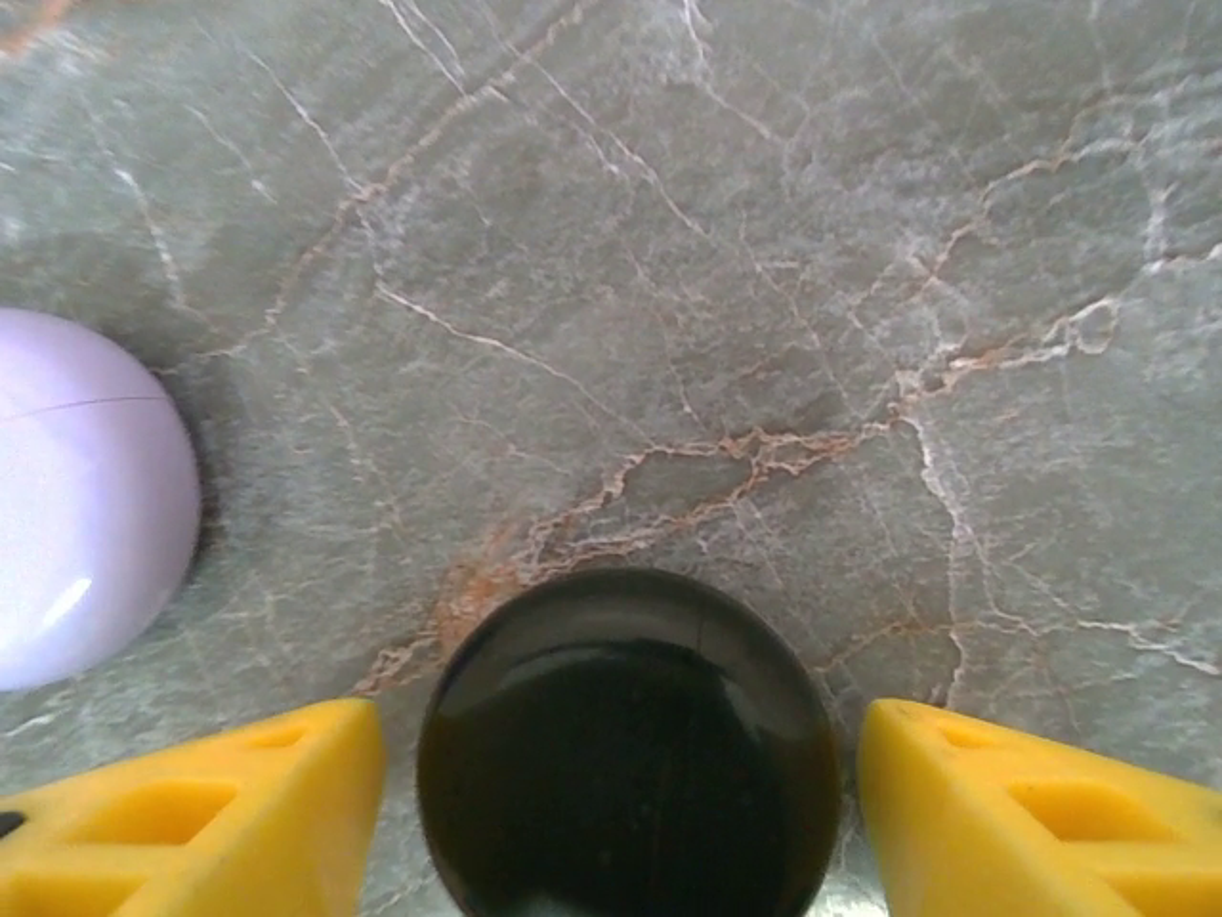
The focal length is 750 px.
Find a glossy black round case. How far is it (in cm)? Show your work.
Position in the image: (631, 746)
Edge pixels: (419, 742), (835, 742)
Span in pixels = 835 - 419 = 416 px
Real span ≈ 4.7 cm
Distance = focal length × real span / span in pixels = 750 × 4.7 / 416 = 8.5 cm
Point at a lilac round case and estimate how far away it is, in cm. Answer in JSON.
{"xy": [77, 499], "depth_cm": 8.8}
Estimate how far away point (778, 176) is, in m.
0.094
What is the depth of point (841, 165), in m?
0.093
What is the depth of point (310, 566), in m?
0.104
